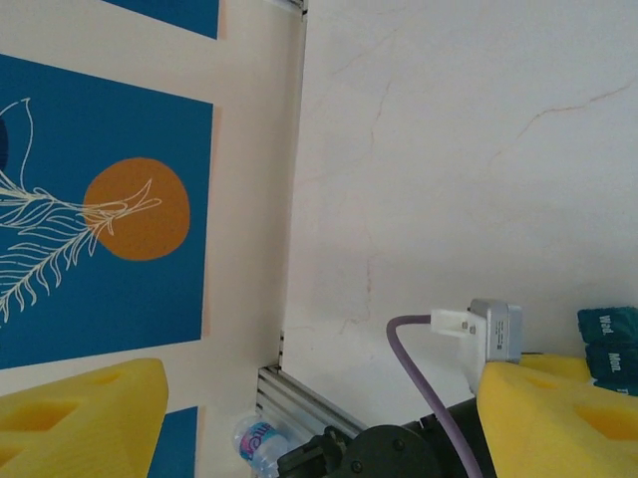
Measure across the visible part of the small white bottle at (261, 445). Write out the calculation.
Real span ~ 6.5 cm
Endpoints: (247, 460), (276, 431)
Span in pixels = sqrt((276 - 247)**2 + (460 - 431)**2) = 41 px
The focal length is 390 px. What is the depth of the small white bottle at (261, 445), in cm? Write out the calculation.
Depth = focal length * real span / span in pixels = 390 * 6.5 / 41 = 61.8 cm
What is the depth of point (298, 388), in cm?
68.2
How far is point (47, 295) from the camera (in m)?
0.54
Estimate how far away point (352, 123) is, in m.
0.58
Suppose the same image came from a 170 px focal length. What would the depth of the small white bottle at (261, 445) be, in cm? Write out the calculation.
Depth = focal length * real span / span in pixels = 170 * 6.5 / 41 = 27.0 cm
